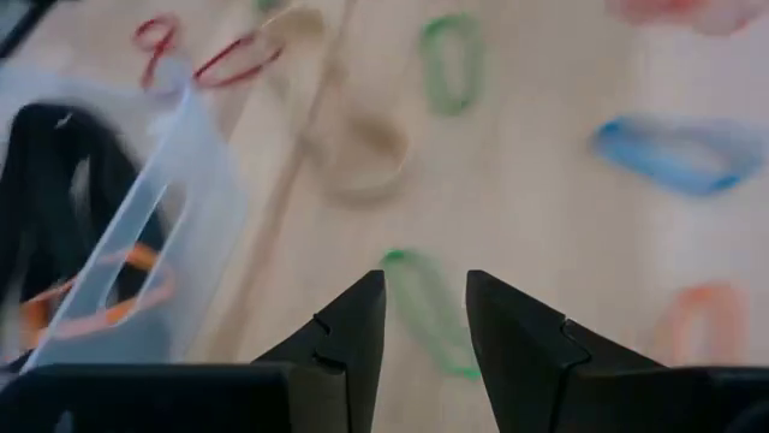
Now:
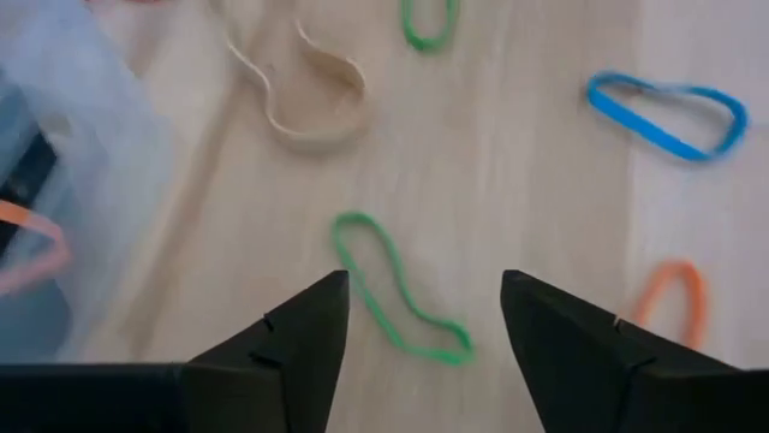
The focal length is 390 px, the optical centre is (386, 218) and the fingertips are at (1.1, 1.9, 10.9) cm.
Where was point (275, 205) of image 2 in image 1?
[333, 246]
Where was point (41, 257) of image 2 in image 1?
[158, 290]
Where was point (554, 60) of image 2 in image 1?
[566, 113]
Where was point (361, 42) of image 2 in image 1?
[399, 107]
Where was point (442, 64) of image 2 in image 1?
[468, 121]
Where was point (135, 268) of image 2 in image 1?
[219, 302]
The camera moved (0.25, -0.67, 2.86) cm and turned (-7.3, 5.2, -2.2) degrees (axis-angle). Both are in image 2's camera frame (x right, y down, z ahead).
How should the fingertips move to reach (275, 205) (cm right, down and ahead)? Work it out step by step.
Match in image 1: (333, 246)
Lens distortion: small
Without the rotation = (333, 246) rotated by (7.3, -5.2, 2.2) degrees = (296, 193)
Shift in x = 296 − 275 = 21 px
Pixels from centre = 296 − 386 = -90 px
Depth = (focal length × move right − pixels from centre × move ahead) / shift = (390 × 0.25 − (-90) × 2.86) / 21 = (97.5 − (-257.4)) / 21 = 354.9 / 21 = 16.9 cm
Right of the camera = (x − centre x) × depth / focal length = (275 − 386) × 16.9 / 390 = -4.8 cm
Down from the camera = (y − centre y) × depth / focal length = (205 − 218) × 16.9 / 390 = -0.6 cm
From the fingertips = (right, down, depth) − fingertips = (-4.8, -0.6, 16.9) − (1.1, 1.9, 10.9) = (-5.9, -2.5, 6.0) cm
Between the fingers? no
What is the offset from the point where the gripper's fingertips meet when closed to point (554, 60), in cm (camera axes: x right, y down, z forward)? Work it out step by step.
Match in image 1: (566, 113)
Lens distortion: small
Without the rotation = (566, 113) rotated by (7.3, -5.2, 2.2) degrees = (536, 69)
Shift in x = 536 − 554 = -18 px
Pixels from centre = 536 − 386 = 150 px
Depth = (focal length × move right − pixels from centre × move ahead) / shift = (390 × 0.25 − 150 × 2.86) / (-18) = (97.5 − 429) / (-18) = -331.5 / (-18) = 18.4 cm
Right of the camera = (x − centre x) × depth / focal length = (554 − 386) × 18.4 / 390 = 7.9 cm
Down from the camera = (y − centre y) × depth / focal length = (60 − 218) × 18.4 / 390 = -7.5 cm
From the fingertips = (right, down, depth) − fingertips = (7.9, -7.5, 18.4) − (1.1, 1.9, 10.9) = (6.8, -9.4, 7.5) cm
Between the fingers? no
